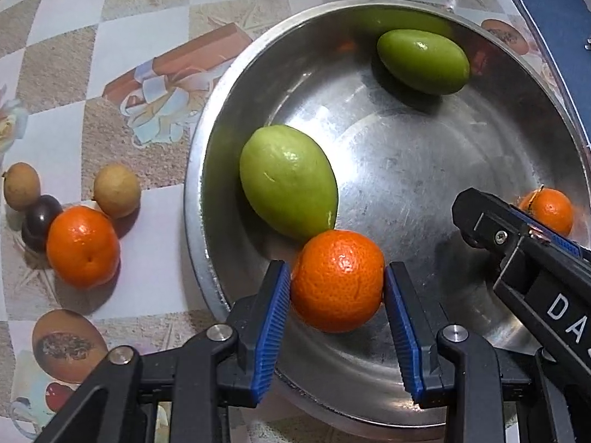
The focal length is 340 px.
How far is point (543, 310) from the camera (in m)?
0.064
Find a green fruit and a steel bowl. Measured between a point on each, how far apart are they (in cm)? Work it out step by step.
Green fruit: pixel (289, 182), depth ~ 13.0 cm
Steel bowl: pixel (404, 150), depth ~ 18.5 cm
Offset across the image ~ 6.0 cm
Depth offset = 18.5 - 13.0 = 5.5 cm
Distance = sqrt(offset across the image**2 + depth offset**2) = sqrt(6.0**2 + 5.5**2) = 8.1 cm
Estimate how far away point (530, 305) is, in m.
0.069
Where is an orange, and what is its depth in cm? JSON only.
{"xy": [337, 273], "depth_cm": 10.6}
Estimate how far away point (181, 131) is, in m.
0.161
